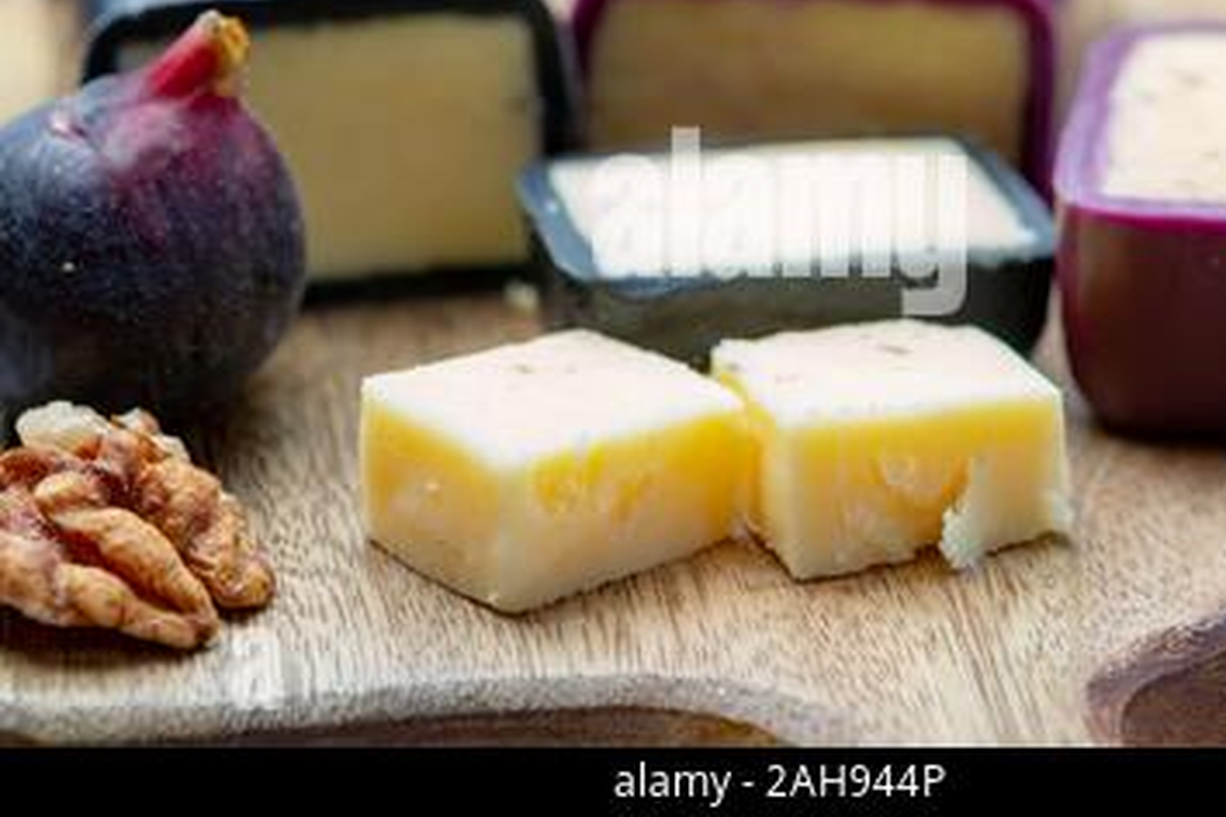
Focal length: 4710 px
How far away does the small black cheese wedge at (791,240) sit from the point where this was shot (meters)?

0.541 meters

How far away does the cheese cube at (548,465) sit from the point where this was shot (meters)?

0.490 meters

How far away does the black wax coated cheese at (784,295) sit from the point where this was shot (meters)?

0.535 meters

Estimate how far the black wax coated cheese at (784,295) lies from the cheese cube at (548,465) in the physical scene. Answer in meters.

0.054 meters

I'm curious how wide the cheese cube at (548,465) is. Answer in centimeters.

2.7 centimeters

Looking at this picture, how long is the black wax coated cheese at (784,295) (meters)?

0.057 meters

